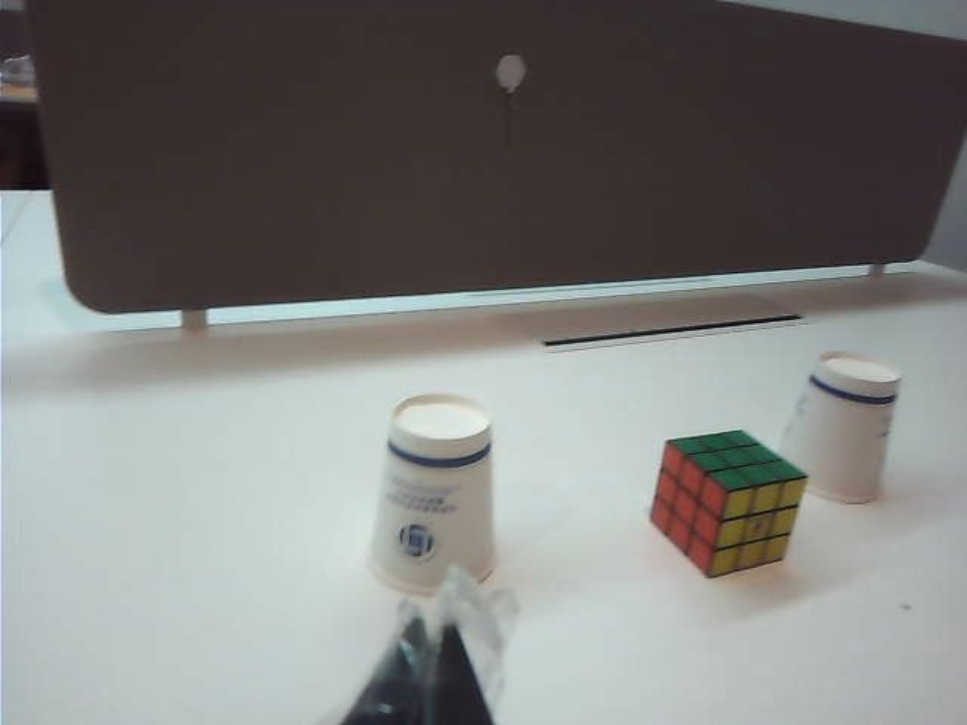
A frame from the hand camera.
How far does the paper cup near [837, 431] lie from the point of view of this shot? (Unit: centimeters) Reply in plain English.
Measured from the camera, the paper cup near [837, 431] is 46 cm away.
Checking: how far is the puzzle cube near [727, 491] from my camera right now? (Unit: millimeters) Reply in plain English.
The camera sees the puzzle cube near [727, 491] at a depth of 362 mm.
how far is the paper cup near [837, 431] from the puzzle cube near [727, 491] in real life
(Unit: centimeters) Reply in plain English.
The segment joining the puzzle cube near [727, 491] and the paper cup near [837, 431] has a length of 14 cm.
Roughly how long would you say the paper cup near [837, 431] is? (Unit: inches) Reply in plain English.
The estimate for the length of the paper cup near [837, 431] is 4 in.
